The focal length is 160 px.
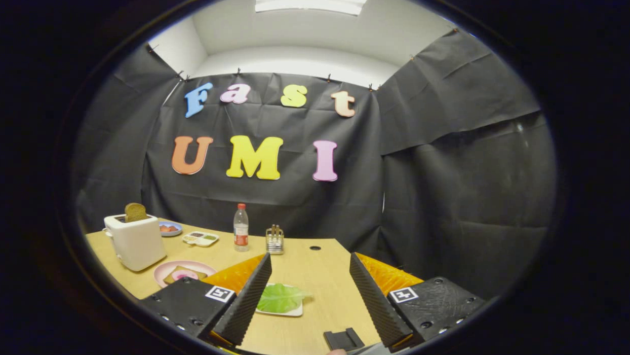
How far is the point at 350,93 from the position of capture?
3.897 feet

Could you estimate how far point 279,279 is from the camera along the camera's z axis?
394 millimetres

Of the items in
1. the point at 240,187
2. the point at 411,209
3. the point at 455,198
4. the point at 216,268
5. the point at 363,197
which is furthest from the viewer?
the point at 363,197

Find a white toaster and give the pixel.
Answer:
[135,243]

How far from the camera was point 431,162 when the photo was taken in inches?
26.32

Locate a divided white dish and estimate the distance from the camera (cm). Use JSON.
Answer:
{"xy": [200, 238], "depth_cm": 57.6}

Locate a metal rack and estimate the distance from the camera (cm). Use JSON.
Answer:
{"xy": [275, 239], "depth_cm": 63.6}

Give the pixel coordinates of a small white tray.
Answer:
(292, 312)

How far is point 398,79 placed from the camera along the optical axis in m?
0.893

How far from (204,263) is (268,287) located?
0.274 m

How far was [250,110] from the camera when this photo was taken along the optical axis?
1028 mm

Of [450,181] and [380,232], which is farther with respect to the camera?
[380,232]

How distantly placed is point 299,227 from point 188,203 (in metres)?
0.791

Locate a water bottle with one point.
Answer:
(241, 227)

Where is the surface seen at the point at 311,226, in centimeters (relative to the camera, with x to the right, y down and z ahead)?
(-2.6, 37.0, 102.4)

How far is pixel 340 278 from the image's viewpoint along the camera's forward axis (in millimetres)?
405

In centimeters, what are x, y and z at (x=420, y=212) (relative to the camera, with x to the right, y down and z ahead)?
(54.2, 20.1, 69.3)

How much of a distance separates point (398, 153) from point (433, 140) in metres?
0.293

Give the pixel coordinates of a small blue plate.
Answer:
(170, 229)

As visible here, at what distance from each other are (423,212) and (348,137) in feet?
2.446

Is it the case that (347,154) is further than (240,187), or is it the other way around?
(347,154)

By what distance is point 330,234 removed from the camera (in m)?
1.029

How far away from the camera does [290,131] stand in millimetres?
1078
